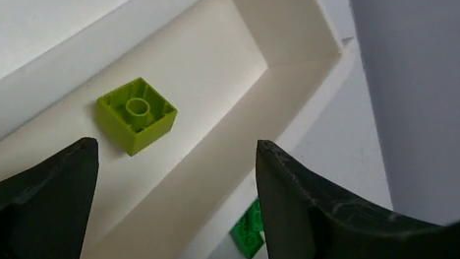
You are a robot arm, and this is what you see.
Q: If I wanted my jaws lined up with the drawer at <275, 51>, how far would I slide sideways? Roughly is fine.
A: Right: 7 cm
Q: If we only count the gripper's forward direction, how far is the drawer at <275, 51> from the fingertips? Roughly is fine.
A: Approx. 13 cm
